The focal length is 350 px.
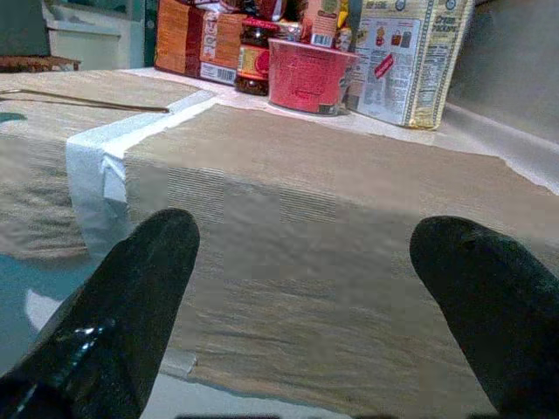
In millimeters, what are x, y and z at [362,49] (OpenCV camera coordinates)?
(127, -236, 533)

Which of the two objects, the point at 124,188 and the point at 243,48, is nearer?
the point at 124,188

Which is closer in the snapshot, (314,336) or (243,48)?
(314,336)

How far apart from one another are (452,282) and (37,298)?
0.332 meters

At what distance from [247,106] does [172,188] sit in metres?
0.269

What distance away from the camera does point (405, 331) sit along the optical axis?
0.239 meters

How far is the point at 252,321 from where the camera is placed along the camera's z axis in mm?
261

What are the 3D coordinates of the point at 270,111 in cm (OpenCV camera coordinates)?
(-1.0, -12.1, 45.6)

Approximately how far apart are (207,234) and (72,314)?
0.568 feet

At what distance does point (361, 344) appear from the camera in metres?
0.253

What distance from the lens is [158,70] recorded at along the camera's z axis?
62.8 cm

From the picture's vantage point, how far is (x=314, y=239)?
8.61 inches

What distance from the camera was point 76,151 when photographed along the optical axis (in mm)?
219

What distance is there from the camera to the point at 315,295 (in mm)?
239

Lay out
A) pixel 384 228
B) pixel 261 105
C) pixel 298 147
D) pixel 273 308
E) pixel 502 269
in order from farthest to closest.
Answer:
1. pixel 261 105
2. pixel 298 147
3. pixel 273 308
4. pixel 384 228
5. pixel 502 269

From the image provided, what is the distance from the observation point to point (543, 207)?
10.16 inches

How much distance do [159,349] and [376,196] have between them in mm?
171
